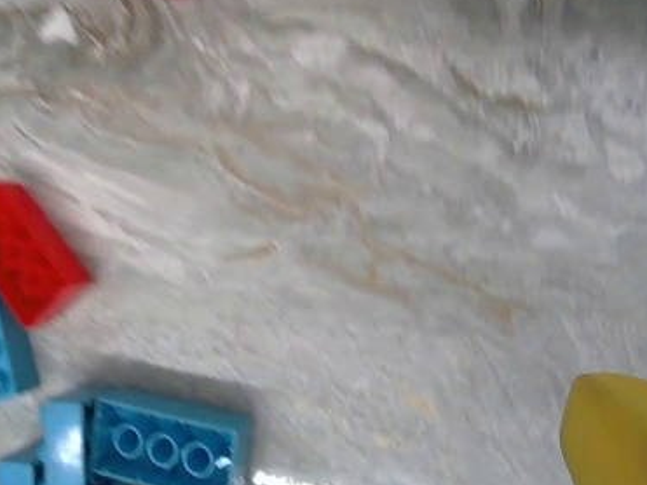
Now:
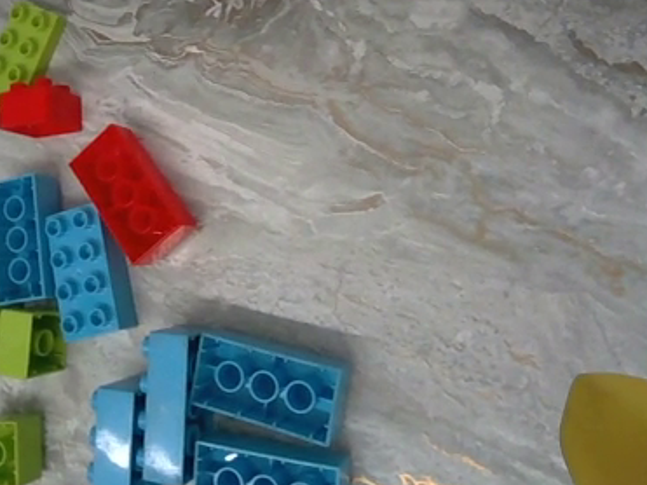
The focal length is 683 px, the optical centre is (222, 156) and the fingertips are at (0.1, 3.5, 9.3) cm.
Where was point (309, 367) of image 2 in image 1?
[205, 429]
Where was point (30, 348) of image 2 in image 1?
out of view
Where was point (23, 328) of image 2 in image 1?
out of view
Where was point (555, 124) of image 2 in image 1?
[440, 162]
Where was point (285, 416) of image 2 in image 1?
[184, 480]
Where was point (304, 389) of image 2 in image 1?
[202, 452]
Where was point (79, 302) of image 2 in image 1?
out of view
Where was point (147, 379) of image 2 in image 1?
[45, 449]
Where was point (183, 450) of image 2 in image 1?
out of view
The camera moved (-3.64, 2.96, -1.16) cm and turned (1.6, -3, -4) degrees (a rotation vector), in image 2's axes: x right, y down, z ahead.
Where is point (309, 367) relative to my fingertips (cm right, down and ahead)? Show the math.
In image 1: (205, 429)
Lens distortion: small
Without the rotation = (205, 429) rotated by (-1.6, 3, 4) degrees = (221, 451)
Disparity in x = 221 − 309 = -88 px
Pixels from centre = 221 − 222 = -1 px
Depth = (focal length × move right − pixels from centre × move ahead) / disparity = (683 × (-3.64) − (-1) × (-1.16)) / (-88) = (-2486.12 − 1.16) / (-88) = -2487.28 / (-88) = 28.3 cm
Right of the camera = (x − centre x) × depth / focal length = (309 − 222) × 28.3 / 683 = 3.6 cm
Down from the camera = (y − centre y) × depth / focal length = (367 − 156) × 28.3 / 683 = 8.7 cm
From the fingertips = (right, down, depth) − fingertips = (3.6, 8.7, 28.3) − (0.1, 3.5, 9.3) = (3.5, 5.2, 19.0) cm
Between the fingers? no
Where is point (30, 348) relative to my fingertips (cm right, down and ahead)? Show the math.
In image 1: out of view, so can't triangulate
Depth ≈ 32.6 cm
Right of the camera = (x − centre x) × depth / focal length = (30 − 222) × 32.6 / 683 = -9.2 cm
Down from the camera = (y − centre y) × depth / focal length = (348 − 156) × 32.6 / 683 = 9.2 cm
From the fingertips = (right, down, depth) − fingertips = (-9.2, 9.2, 32.6) − (0.1, 3.5, 9.3) = (-9.3, 5.7, 23.3) cm
Between the fingers? no
